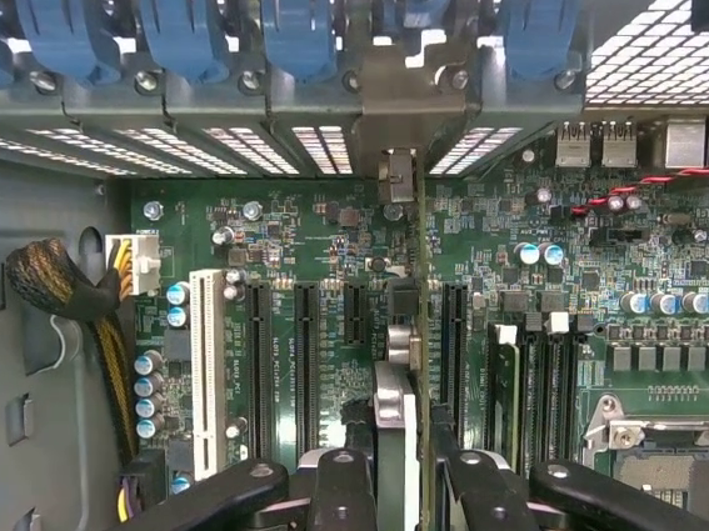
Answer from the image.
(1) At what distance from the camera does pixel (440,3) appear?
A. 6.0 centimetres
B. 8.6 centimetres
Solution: B.
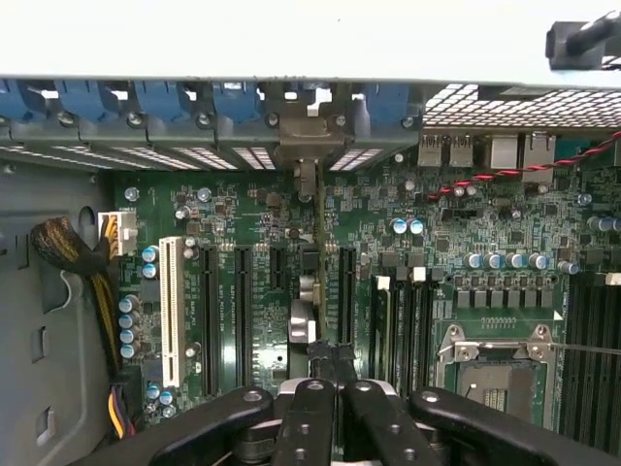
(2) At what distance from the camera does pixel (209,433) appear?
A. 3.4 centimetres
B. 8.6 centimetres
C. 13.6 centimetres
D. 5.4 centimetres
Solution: B.
